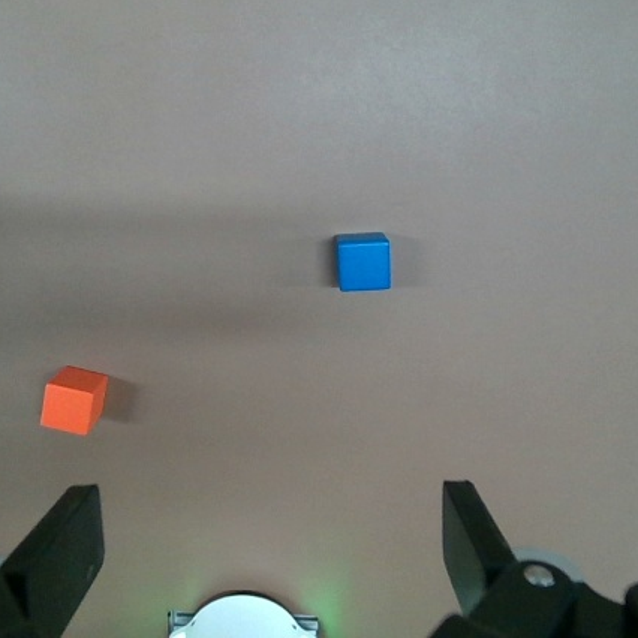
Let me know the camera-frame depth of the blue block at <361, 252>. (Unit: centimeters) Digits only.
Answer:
55.7
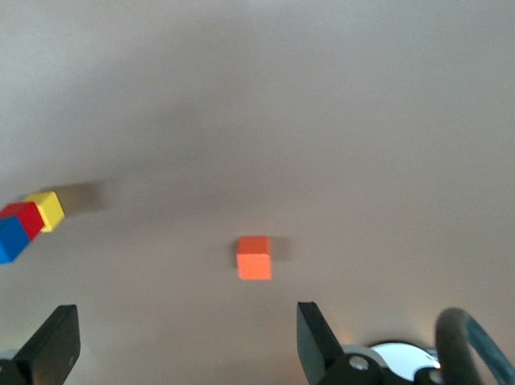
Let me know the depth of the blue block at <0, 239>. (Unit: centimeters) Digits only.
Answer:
50.3
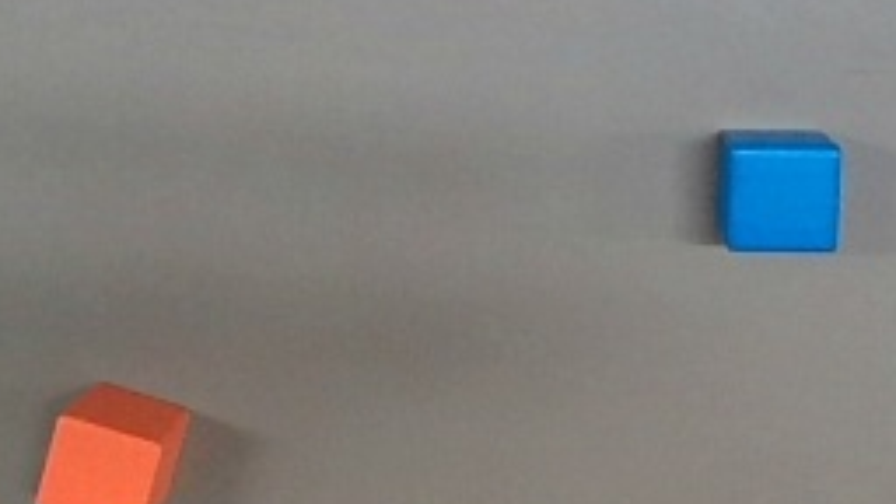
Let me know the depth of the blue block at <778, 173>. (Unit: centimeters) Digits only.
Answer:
60.3
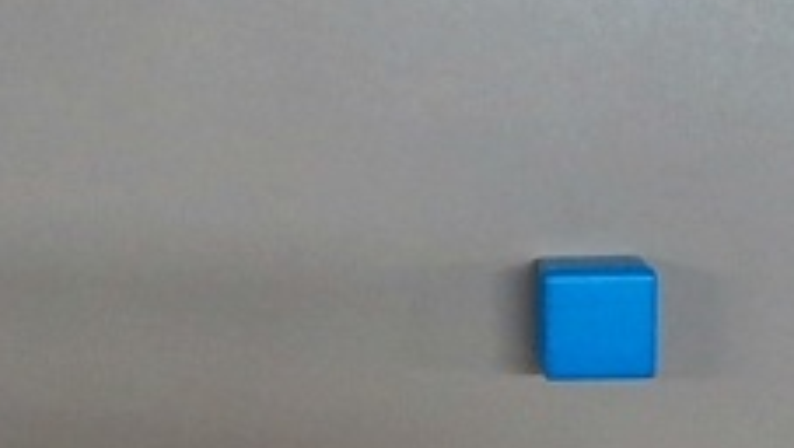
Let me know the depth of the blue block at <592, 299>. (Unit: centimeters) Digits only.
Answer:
59.6
